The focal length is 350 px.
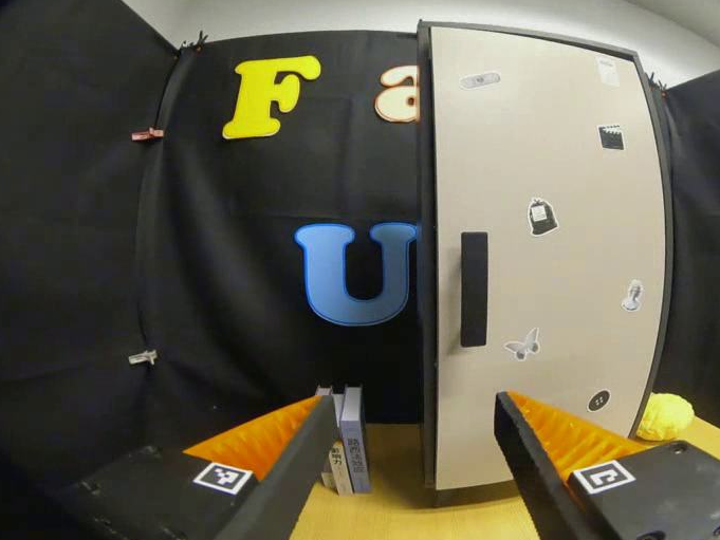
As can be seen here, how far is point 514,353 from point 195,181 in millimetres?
911

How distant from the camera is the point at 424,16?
812 millimetres

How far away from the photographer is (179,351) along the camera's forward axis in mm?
899

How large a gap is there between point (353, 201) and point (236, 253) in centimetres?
36.2

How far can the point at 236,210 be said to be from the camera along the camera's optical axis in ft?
2.912

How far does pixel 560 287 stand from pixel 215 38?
1300 millimetres

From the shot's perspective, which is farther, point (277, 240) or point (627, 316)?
point (277, 240)

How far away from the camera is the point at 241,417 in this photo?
37.03 inches

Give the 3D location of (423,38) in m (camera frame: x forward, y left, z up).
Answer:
(0.380, -0.078, 0.383)

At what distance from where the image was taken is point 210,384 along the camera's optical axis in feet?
3.052

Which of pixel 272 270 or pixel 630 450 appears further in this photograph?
pixel 272 270

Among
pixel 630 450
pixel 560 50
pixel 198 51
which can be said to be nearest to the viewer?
pixel 630 450

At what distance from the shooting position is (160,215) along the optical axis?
2.789ft

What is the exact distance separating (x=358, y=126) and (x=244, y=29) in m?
0.632

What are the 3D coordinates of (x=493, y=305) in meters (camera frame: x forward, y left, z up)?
(0.395, -0.164, -0.054)

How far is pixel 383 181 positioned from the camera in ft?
2.851

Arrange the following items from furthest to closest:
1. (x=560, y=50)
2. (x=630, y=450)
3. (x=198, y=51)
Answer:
1. (x=198, y=51)
2. (x=560, y=50)
3. (x=630, y=450)

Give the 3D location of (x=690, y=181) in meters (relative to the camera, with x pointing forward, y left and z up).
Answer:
(0.756, -1.211, 0.345)

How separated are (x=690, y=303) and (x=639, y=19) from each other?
4.858 feet

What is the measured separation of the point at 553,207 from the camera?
1.206 ft

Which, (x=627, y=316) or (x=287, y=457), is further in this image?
(x=627, y=316)

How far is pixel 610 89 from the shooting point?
324 millimetres

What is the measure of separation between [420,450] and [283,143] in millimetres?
1000
